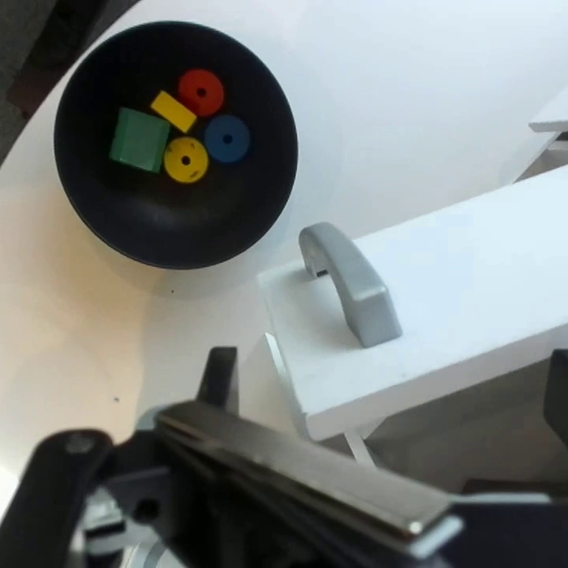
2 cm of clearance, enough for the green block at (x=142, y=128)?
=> no
